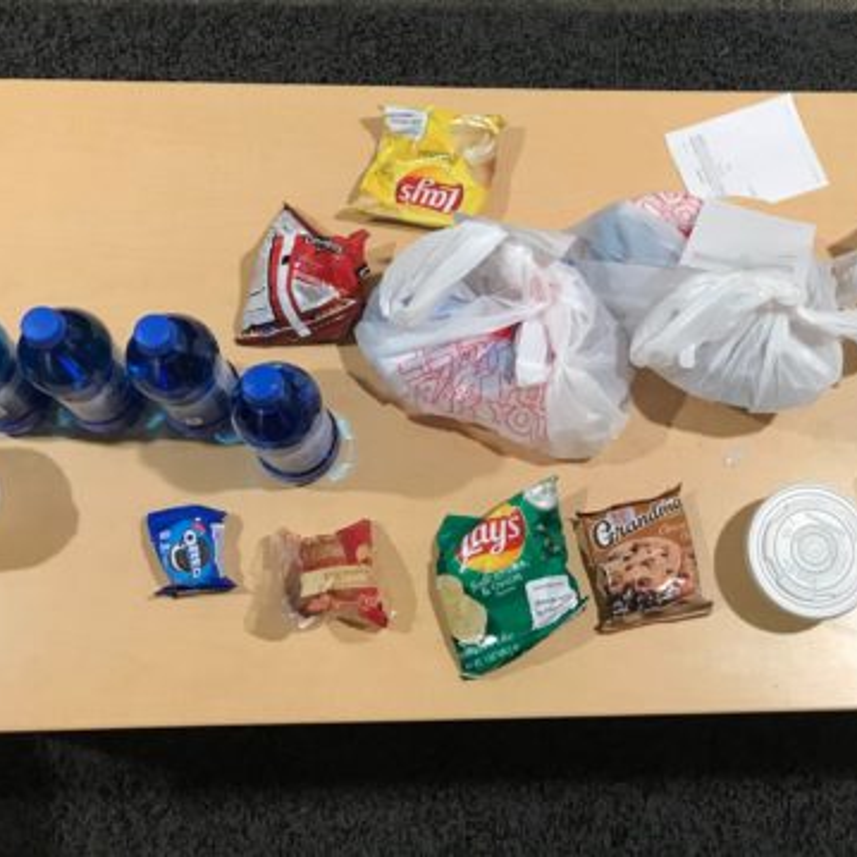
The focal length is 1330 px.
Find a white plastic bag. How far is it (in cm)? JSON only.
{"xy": [734, 313], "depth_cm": 100.6}
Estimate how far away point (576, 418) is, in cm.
102.3
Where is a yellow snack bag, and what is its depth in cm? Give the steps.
Position in the image: (430, 165)
Opposite edges: (354, 206), (502, 125)
Size in pixels = sqrt((502 - 354)**2 + (206 - 125)**2) = 169 px
Real size ~ 14.5 cm
Distance = focal length * real size / size in pixels = 1330 * 14.5 / 169 = 114.1 cm
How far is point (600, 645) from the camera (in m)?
1.031
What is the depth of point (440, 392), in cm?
103.3
